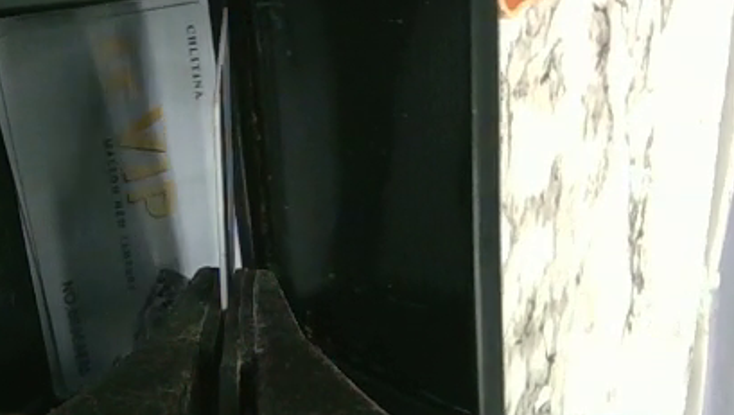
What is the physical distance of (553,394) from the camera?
1.171 ft

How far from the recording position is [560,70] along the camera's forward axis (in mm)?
314

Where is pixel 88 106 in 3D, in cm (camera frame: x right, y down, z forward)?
(-6.4, -2.3, 17.3)

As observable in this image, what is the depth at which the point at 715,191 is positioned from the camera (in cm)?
44.4

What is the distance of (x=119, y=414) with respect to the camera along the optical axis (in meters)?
0.077

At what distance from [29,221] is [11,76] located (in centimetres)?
3.3

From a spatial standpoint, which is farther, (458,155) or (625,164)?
(625,164)

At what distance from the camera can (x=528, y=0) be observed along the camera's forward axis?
8.46 inches

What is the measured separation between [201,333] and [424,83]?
0.074m

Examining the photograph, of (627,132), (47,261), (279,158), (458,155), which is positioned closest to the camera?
(458,155)

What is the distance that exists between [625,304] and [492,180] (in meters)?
0.258

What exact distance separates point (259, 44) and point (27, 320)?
86 millimetres

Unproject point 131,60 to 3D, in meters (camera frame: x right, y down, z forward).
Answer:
(-0.055, -0.035, 0.177)

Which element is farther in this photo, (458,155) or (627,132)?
(627,132)

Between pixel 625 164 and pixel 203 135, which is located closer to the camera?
pixel 203 135

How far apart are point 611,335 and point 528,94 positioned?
0.142m

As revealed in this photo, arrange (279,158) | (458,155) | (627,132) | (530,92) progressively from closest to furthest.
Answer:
1. (458,155)
2. (279,158)
3. (530,92)
4. (627,132)

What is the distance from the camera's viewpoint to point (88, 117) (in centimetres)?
17.3

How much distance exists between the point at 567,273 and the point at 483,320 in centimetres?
19.3

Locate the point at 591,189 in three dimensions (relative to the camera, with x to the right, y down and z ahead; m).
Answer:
(0.094, -0.008, 0.347)

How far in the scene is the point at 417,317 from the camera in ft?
0.580

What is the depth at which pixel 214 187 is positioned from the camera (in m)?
0.199

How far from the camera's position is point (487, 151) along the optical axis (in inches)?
6.05
